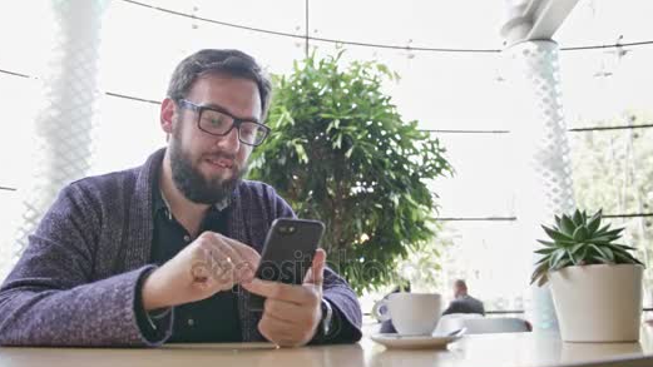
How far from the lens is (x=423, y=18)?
7.30m

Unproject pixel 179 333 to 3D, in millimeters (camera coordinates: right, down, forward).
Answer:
(-361, 370, 1352)

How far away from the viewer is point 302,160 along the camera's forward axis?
2.82 m

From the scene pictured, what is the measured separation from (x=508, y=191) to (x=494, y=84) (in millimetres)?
1478

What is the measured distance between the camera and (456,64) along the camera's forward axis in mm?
7447

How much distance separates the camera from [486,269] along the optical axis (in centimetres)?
677

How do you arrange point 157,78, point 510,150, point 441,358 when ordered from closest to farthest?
point 441,358, point 157,78, point 510,150

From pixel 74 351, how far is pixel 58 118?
4.04 m

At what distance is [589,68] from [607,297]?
725cm

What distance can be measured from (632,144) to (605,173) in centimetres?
50

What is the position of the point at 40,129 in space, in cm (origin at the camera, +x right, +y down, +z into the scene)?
(-226, -43, 434)

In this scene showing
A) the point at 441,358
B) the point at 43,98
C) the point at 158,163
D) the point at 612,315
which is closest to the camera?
the point at 441,358

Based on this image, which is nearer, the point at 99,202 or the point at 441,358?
the point at 441,358

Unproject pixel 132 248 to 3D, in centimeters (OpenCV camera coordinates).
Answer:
(-47, 16, 133)

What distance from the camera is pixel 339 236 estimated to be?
285 centimetres

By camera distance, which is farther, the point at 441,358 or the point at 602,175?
the point at 602,175

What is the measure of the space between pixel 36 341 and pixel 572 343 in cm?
93

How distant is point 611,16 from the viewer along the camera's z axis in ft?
23.9

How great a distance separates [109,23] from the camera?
15.8 feet

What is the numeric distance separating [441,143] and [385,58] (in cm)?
427

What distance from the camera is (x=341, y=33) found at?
704 cm

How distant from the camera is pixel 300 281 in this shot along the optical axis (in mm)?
1096

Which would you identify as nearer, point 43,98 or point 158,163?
point 158,163
